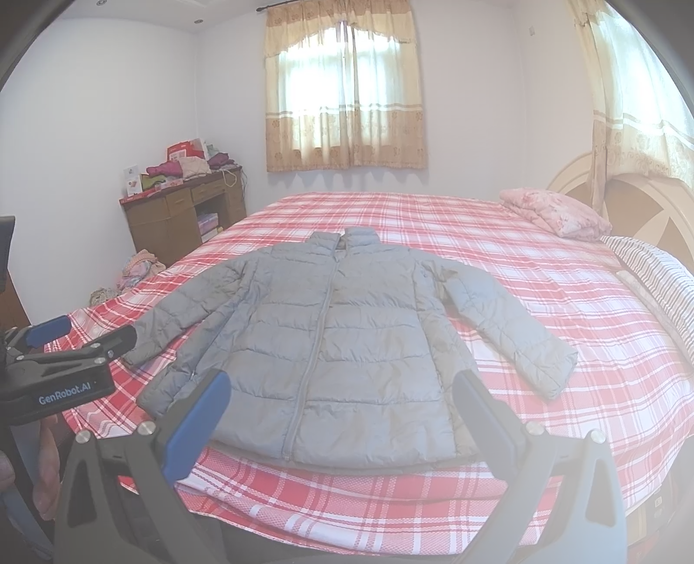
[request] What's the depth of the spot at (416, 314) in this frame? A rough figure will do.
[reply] 0.4 metres
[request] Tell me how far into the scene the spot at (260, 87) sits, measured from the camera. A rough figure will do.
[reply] 1.9 metres
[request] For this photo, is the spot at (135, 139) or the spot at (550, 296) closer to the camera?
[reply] The spot at (550, 296)
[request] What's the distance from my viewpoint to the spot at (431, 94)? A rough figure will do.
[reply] 1.7 metres
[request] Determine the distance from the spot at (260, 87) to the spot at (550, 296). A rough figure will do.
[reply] 2.7 metres
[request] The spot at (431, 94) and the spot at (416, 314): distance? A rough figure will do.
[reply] 2.2 metres
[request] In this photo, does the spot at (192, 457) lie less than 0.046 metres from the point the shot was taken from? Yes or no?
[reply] No
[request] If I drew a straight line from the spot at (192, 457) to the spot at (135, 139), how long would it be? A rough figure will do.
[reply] 2.6 metres
